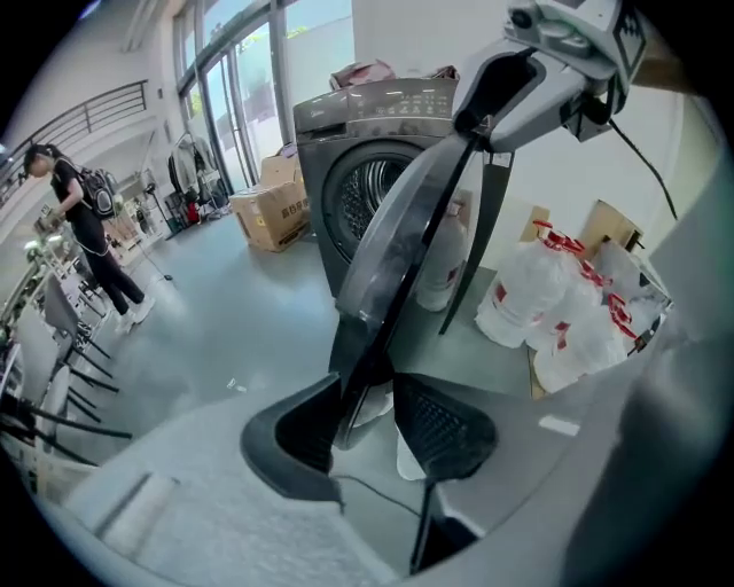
Operator: Let me know how far beyond the open drum located at [373, 189] the surface at [432, 368] sits along the viewing direction. Round it. Use a full sentence.
Robot: From the viewpoint, the surface at [432, 368] is farther than the open drum located at [373, 189] by approximately 7 inches.
Operator: What depth would a depth sensor at the camera report for the surface at [274, 209]? Round it. Use a full sentence.
Robot: The depth of the surface at [274, 209] is 45 inches.
Operator: Where in the image can you see a cardboard box?
Robot: [270, 212]
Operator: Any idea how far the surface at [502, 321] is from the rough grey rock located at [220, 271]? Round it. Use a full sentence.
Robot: The camera can't see the rough grey rock from here.
